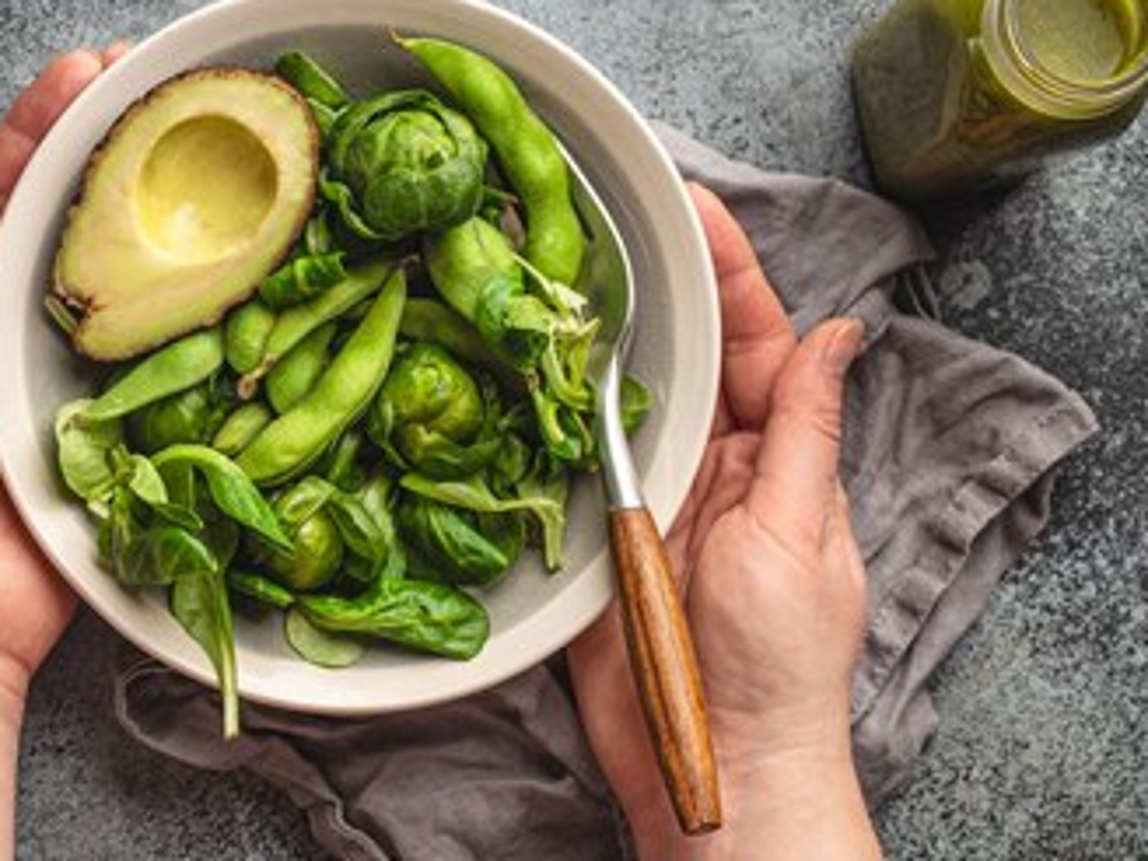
the glass bottle z distance from camera (meters): 0.658
the folded cloth depth value (meters): 0.728
the avocado half depth from viewpoint (meters): 0.650
depth at the brussels sprout at <404, 166> (meters): 0.627
